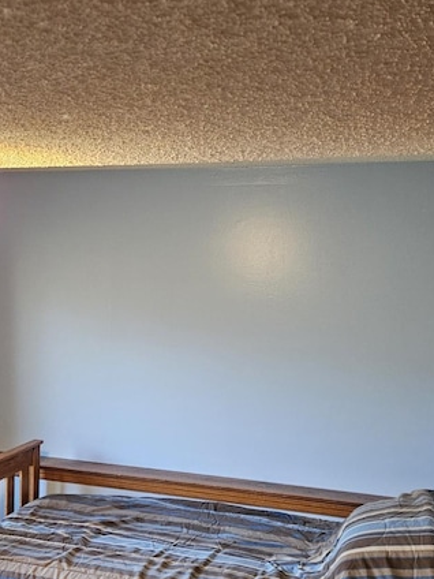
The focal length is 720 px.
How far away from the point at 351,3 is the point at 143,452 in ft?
11.0

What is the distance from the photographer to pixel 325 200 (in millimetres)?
3372

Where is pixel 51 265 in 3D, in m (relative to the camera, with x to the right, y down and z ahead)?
(-0.87, -0.12, 3.75)

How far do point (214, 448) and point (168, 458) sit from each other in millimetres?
252

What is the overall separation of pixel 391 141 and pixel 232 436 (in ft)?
8.40

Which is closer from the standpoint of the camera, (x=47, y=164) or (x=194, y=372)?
(x=47, y=164)

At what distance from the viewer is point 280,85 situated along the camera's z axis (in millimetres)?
716

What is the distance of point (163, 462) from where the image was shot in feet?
11.8

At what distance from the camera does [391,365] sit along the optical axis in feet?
10.8

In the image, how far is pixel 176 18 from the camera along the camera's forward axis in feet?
1.69

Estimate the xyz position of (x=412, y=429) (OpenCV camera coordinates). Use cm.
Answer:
(86, 62, 327)

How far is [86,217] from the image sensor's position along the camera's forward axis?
145 inches

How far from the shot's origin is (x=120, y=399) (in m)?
3.67

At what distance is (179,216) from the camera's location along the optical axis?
3.56 m

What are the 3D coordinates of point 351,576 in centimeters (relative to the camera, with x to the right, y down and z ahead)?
(41, 89, 225)

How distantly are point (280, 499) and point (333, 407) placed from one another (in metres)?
0.48

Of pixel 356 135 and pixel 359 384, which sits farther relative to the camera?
pixel 359 384

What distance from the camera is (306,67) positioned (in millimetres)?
650

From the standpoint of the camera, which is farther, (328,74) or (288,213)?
(288,213)

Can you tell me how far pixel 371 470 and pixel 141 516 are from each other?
106 cm

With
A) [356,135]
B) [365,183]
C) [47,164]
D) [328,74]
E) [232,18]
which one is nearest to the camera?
[232,18]

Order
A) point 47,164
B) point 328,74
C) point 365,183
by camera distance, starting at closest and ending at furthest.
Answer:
1. point 328,74
2. point 47,164
3. point 365,183

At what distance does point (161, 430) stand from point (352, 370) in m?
0.99
